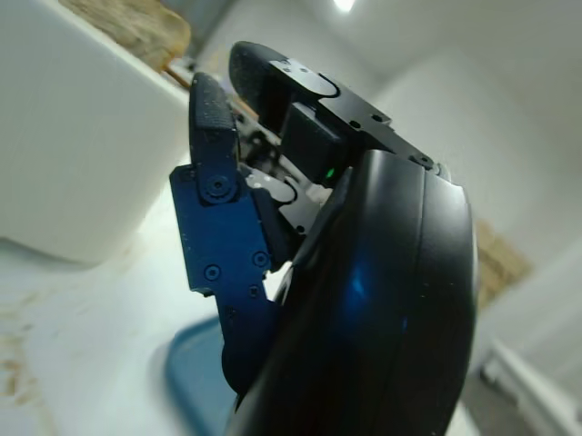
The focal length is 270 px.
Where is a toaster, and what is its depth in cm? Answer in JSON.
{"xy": [81, 154], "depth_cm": 17.2}
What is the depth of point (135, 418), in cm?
16.0
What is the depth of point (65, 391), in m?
0.146
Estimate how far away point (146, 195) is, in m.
0.217
